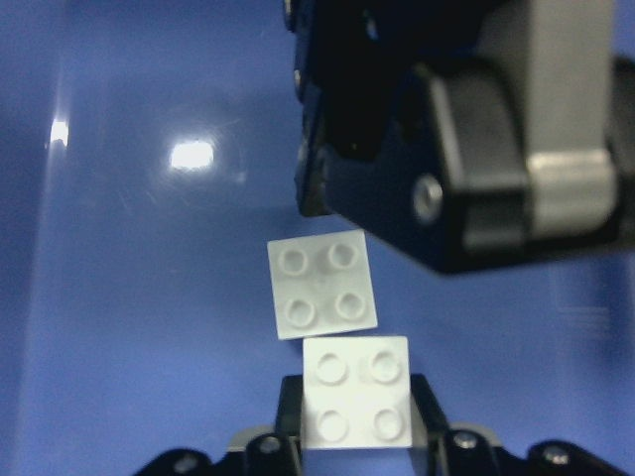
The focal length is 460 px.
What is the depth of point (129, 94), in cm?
18.0
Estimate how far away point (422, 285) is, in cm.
16.7
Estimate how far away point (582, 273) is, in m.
0.167
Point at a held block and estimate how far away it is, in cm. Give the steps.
Location: (355, 406)
Endpoints: (355, 337), (357, 448)
Span in pixels = sqrt((357 - 355)^2 + (448 - 337)^2) = 111 px
Actual span ≈ 3.2 cm
Depth = focal length * actual span / span in pixels = 460 * 3.2 / 111 = 13.3 cm
